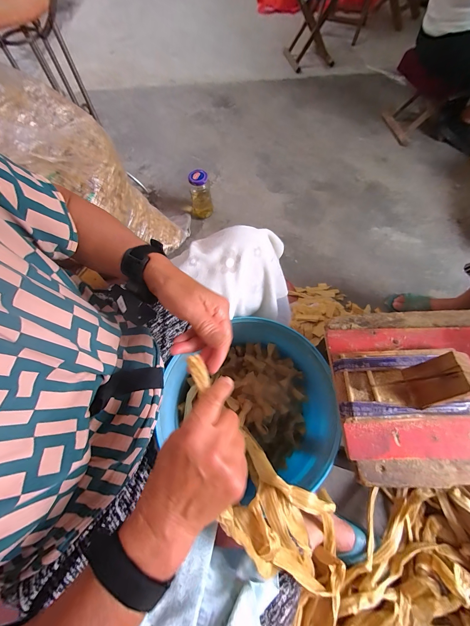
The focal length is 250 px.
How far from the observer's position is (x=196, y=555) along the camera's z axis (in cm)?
34.0

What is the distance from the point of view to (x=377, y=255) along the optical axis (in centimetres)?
96.6

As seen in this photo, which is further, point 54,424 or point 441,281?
point 441,281

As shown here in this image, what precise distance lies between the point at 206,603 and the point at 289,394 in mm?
329

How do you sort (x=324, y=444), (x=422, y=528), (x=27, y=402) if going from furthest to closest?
1. (x=422, y=528)
2. (x=324, y=444)
3. (x=27, y=402)

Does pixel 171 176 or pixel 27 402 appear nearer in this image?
pixel 27 402

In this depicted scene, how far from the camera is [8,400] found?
221mm

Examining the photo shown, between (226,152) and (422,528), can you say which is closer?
(422,528)

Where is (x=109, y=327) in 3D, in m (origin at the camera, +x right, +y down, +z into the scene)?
(-0.164, 0.019, 0.333)

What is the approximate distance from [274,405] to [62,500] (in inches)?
13.64

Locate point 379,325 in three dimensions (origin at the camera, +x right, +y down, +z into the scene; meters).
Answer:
(0.221, 0.019, 0.389)

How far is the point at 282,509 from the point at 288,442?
21.9 cm

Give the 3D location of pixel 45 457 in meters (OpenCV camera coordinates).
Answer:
(-0.183, 0.140, 0.245)

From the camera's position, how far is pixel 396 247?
0.96m

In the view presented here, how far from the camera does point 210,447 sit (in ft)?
0.71

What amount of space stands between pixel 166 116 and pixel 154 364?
1.69m

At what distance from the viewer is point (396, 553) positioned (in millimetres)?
565

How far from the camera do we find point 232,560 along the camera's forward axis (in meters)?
0.39

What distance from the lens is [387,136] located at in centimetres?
130.9

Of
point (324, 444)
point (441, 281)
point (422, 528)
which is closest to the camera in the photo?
point (324, 444)

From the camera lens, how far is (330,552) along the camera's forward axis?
51.3 cm

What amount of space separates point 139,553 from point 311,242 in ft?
3.31

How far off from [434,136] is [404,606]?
179.7cm
